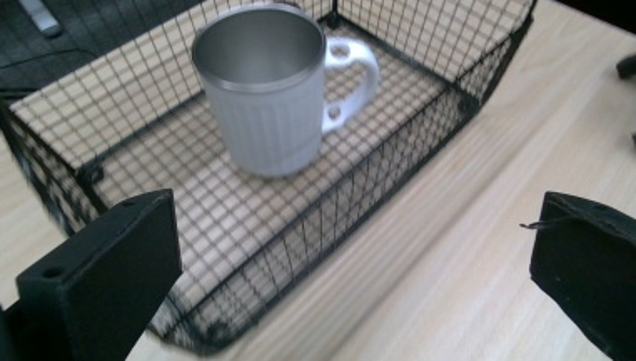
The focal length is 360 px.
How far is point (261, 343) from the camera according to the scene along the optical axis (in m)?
0.243

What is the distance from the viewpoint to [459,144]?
1.087 ft

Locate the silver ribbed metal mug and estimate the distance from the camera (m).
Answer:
(271, 91), 0.223 m

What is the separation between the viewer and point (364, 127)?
339 millimetres

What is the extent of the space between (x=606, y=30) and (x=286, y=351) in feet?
1.626

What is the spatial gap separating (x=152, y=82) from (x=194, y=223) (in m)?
0.179

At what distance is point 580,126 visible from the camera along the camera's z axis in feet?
1.128

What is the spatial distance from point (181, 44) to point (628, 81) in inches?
19.10

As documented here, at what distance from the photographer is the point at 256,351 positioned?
0.240 metres

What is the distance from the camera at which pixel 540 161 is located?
1.056 ft

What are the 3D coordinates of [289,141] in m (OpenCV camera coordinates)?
(-0.021, -0.029, 0.266)

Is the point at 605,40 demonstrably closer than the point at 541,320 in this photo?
No

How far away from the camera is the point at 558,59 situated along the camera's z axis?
394mm

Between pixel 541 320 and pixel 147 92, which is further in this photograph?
pixel 147 92

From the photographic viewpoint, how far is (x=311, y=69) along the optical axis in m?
0.229

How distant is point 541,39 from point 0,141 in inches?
22.46

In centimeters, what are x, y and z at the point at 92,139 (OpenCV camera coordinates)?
(-21.2, -3.8, 34.2)

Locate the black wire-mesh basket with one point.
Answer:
(403, 141)

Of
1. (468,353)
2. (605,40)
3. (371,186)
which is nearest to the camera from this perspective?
(468,353)
